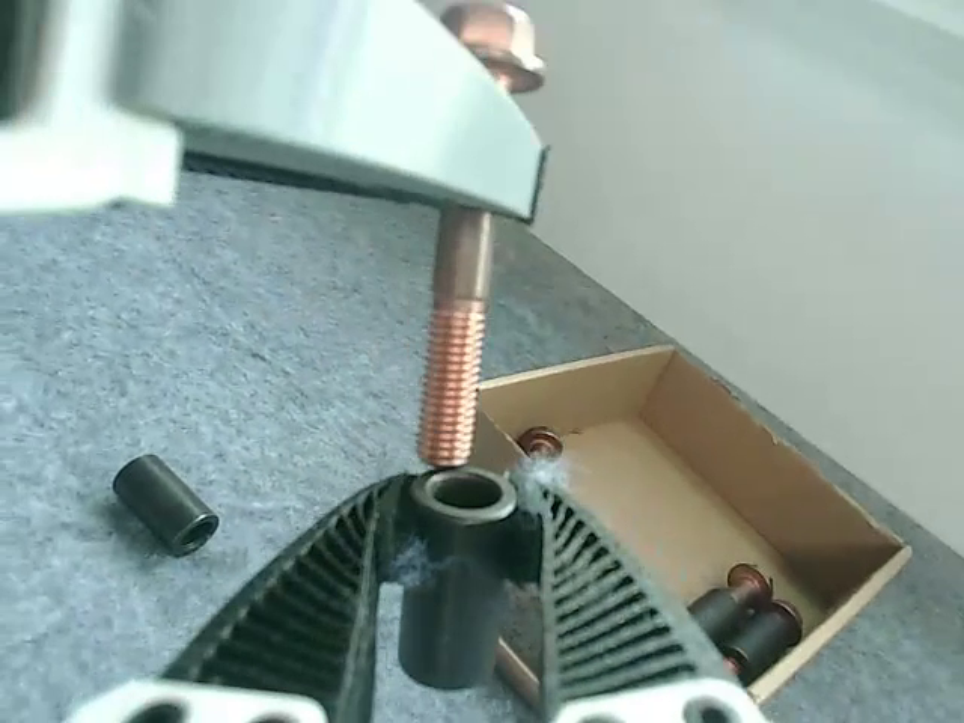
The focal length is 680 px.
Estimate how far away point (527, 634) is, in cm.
25.4
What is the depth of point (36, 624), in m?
0.196
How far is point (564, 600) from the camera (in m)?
0.093
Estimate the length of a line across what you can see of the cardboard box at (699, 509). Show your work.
True span ≈ 15.3 cm
Endpoints: (535, 372), (842, 627)
Span in the image = √((842 − 535)² + (627 − 372)²) = 399 px
